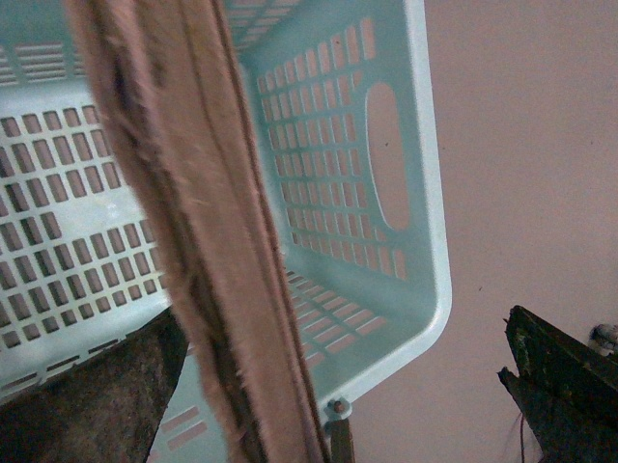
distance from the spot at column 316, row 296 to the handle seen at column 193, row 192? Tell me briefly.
Around 29.7 centimetres, point to point.
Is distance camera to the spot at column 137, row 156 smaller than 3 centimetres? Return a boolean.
False
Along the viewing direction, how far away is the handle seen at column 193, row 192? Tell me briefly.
Looks like 6.4 centimetres.
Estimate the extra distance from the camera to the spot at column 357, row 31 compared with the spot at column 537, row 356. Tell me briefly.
16.8 centimetres farther.
